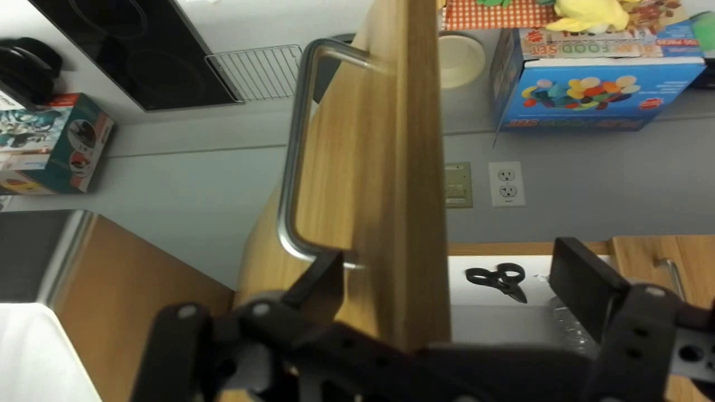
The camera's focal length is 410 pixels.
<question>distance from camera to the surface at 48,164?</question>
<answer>It's about 1019 millimetres away.</answer>
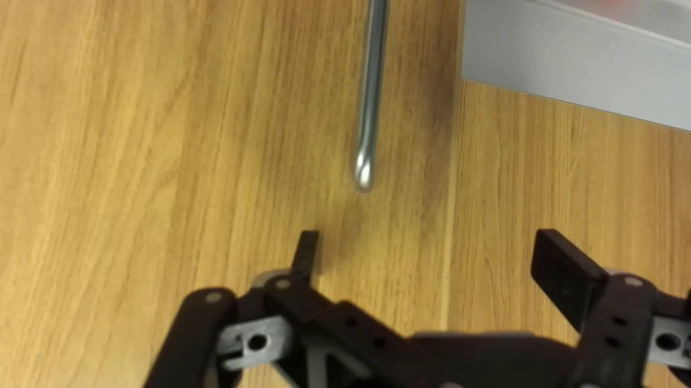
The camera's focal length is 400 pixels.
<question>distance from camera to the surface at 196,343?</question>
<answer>It's about 91 millimetres away.</answer>
